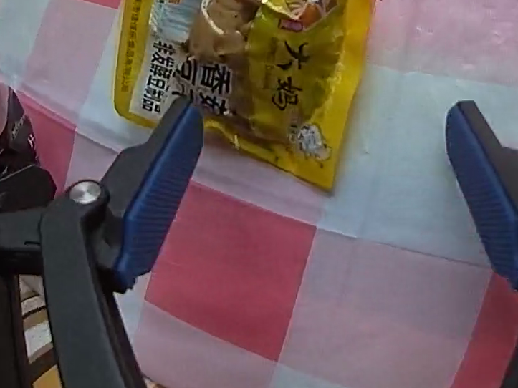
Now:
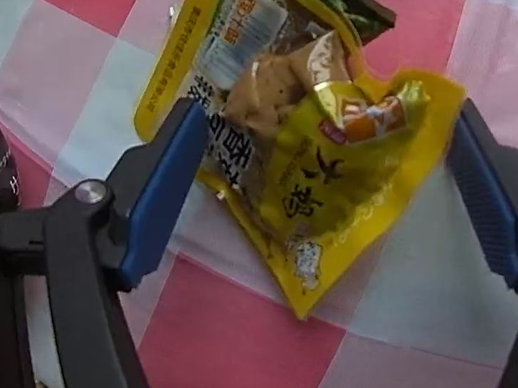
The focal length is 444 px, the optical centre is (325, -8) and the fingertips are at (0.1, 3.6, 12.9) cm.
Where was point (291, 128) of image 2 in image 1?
[257, 37]
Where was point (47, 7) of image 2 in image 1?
out of view
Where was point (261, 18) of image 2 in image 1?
out of view
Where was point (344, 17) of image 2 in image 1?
out of view
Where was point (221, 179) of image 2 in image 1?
[211, 115]
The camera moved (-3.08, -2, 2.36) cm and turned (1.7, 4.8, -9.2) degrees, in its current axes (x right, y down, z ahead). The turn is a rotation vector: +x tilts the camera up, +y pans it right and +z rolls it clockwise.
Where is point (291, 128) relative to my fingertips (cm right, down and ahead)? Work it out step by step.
Match in image 1: (257, 37)
Lens distortion: small
Corrected for the turn = (257, 37) rotated by (-1.7, -4.8, 9.2) degrees = (211, 36)
Shift in y = 36 - 128 = -92 px
Pixels from centre = 36 - (-8) = 44 px
Depth = (focal length · move down - pixels from centre · move ahead) / shift = (444 · (-2) - 44 · 2.36) / (-92) = (-888 - 103.84) / (-92) = -991.84 / (-92) = 10.8 cm
Right of the camera = (x - centre x) · depth / focal length = (291 - 325) · 10.8 / 444 = -0.8 cm
Down from the camera = (y - centre y) · depth / focal length = (128 - (-8)) · 10.8 / 444 = 3.3 cm
From the fingertips = (right, down, depth) - fingertips = (-0.8, 3.3, 10.8) - (0.1, 3.6, 12.9) = (-0.9, -0.3, -2.1) cm
Between the fingers? yes
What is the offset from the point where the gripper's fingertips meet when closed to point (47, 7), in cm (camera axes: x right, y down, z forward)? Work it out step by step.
Match in image 1: out of view, so can't triangulate
Estimated depth ≈ 16.1 cm
Right of the camera ≈ -11.8 cm
Down from the camera ≈ 0.6 cm
From the fingertips = (right, down, depth) - fingertips = (-11.8, 0.6, 16.1) - (0.1, 3.6, 12.9) = (-11.9, -3.0, 3.2) cm
Between the fingers? no
